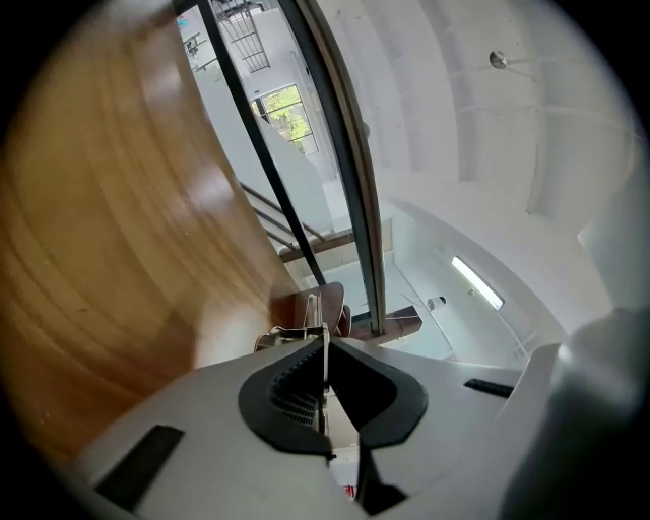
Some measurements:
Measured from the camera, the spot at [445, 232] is 1.5 m away.
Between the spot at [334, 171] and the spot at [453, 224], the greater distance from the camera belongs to the spot at [334, 171].
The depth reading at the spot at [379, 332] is 0.9 m.
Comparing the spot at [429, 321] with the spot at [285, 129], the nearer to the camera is the spot at [429, 321].
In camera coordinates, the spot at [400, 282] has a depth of 3.5 m.
